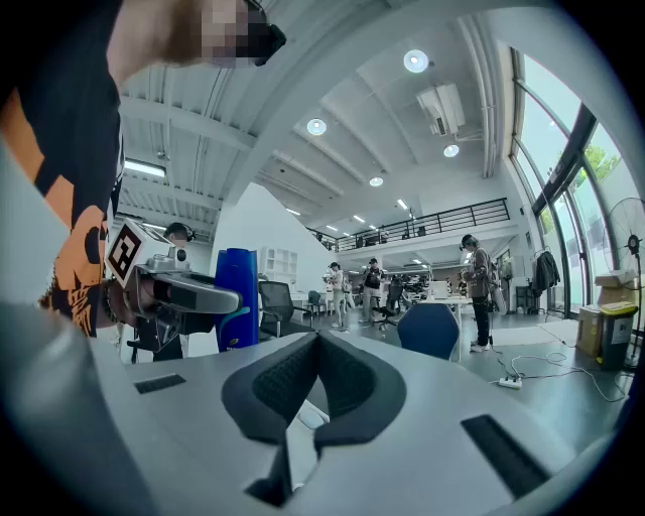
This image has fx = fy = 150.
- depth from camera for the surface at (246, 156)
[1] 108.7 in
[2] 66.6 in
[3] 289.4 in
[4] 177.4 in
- 2
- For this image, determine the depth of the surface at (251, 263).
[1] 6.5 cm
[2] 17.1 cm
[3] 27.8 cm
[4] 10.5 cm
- 2
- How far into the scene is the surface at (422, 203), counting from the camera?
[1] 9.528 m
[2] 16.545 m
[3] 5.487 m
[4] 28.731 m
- 3
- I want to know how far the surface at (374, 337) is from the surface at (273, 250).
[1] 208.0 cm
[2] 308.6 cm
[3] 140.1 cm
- 2
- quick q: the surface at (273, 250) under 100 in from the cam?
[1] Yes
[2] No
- 2
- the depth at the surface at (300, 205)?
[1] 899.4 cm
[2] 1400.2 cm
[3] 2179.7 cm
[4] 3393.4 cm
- 1
